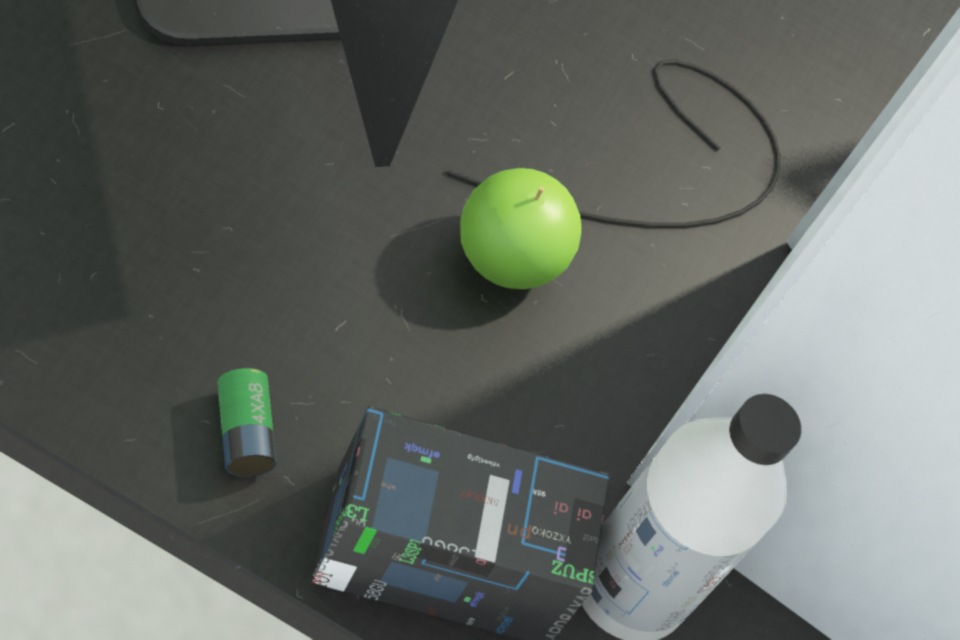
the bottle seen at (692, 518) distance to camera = 95.7 cm.
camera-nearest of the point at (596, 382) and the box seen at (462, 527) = The box seen at (462, 527).
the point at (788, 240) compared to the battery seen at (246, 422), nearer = The battery seen at (246, 422).
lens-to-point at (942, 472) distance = 95.8 cm.
